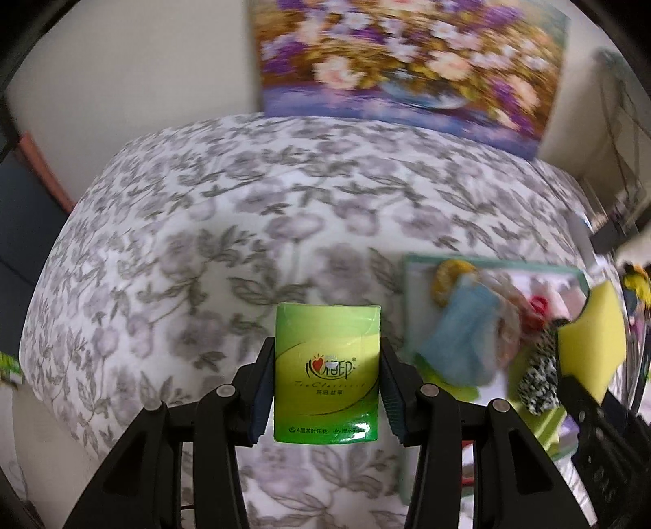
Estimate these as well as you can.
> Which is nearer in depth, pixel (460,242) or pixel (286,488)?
pixel (286,488)
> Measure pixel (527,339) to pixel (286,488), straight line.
about 27.9 cm
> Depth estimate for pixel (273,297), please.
about 25.0 cm
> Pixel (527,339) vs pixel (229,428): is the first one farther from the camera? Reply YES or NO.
YES
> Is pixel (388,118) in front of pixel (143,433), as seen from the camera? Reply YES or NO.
NO
